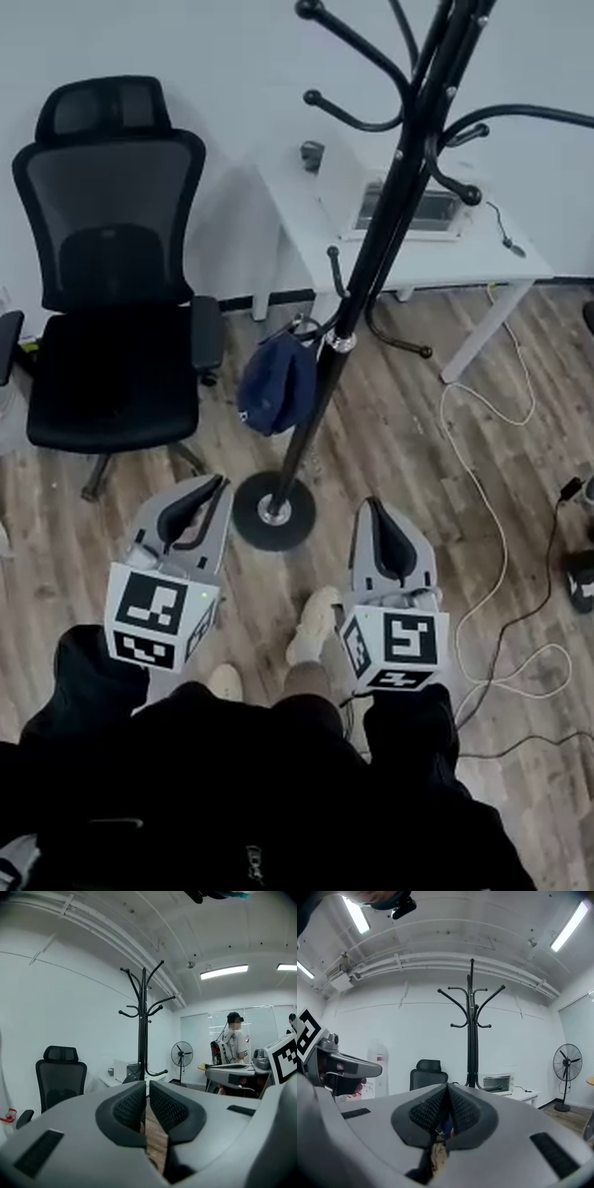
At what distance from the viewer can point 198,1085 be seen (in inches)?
98.64

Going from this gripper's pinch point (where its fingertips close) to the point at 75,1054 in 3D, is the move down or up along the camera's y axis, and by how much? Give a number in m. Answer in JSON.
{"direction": "down", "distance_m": 0.107}

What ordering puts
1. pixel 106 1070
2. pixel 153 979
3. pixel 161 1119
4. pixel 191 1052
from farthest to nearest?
pixel 191 1052, pixel 153 979, pixel 106 1070, pixel 161 1119

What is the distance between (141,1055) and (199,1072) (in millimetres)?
2924

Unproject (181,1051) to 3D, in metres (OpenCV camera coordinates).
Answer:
(1.029, 0.394, 2.654)

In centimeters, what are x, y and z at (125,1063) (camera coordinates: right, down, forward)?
(-26.1, 27.6, 96.5)

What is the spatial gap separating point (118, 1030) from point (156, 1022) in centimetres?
130.5

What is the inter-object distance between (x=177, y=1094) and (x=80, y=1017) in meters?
1.329

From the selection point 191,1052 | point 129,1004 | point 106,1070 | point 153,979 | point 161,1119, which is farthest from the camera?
point 191,1052

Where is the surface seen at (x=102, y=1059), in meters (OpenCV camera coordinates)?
(-0.678, 0.288, 1.191)

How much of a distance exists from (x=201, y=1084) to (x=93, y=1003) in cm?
354.9

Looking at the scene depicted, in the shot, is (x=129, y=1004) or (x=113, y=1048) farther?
(x=129, y=1004)

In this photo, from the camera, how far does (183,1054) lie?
2.651 metres

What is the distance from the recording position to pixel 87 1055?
1025 millimetres

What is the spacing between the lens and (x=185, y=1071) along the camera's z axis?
2.842 meters

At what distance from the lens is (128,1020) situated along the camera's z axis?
1.633m

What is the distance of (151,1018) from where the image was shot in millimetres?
2263

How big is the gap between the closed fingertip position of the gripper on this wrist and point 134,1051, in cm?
164.4

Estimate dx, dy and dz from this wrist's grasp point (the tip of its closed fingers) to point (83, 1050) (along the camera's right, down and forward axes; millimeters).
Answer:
(-852, 98, 881)

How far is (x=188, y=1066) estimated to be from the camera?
2.815 m

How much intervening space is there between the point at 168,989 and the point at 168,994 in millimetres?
155

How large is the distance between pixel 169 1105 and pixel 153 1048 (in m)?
2.147

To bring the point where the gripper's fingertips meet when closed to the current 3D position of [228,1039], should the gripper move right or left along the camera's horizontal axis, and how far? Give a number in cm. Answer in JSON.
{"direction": "right", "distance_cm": 105.0}

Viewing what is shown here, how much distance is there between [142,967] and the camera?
1500 millimetres

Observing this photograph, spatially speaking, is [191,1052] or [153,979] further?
[191,1052]

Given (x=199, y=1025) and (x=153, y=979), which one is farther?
(x=199, y=1025)

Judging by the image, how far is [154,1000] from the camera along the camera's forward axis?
2460mm
